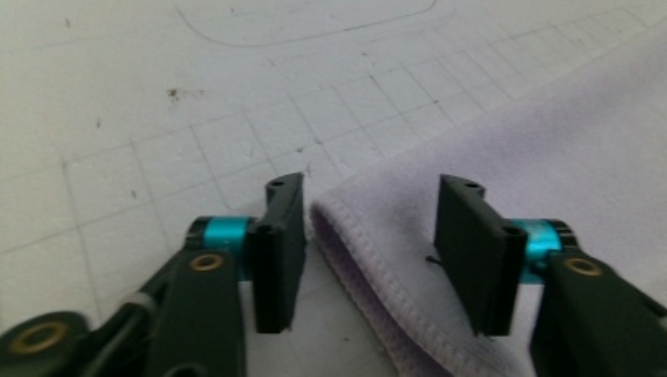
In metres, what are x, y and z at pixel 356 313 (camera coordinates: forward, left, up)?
(0.094, -0.006, -0.033)

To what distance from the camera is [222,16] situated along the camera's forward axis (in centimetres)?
16.1

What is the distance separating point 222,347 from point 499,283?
54mm

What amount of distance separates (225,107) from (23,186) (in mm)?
66

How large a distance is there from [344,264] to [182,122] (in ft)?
0.262

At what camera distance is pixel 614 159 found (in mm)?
160

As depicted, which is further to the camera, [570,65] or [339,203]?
[570,65]

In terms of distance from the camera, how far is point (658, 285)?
11.0cm

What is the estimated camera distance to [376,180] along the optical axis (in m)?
0.105

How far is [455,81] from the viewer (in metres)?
0.166

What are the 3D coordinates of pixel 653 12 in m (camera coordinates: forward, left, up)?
(0.250, -0.232, 0.128)

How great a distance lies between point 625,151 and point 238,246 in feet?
0.608

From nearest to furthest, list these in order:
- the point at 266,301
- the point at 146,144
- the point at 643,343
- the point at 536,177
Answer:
the point at 643,343
the point at 266,301
the point at 146,144
the point at 536,177

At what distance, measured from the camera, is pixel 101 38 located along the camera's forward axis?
140mm

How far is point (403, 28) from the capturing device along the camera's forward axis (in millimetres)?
182

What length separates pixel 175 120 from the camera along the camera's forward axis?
126 millimetres

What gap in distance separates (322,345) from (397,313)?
27 millimetres

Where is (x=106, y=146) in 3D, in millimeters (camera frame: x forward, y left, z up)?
(115, 75, 14)

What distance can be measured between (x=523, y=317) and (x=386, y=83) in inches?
4.22

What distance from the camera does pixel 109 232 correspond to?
101 mm

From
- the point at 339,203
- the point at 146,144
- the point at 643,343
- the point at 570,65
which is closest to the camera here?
the point at 643,343

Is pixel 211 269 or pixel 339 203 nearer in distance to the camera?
pixel 211 269
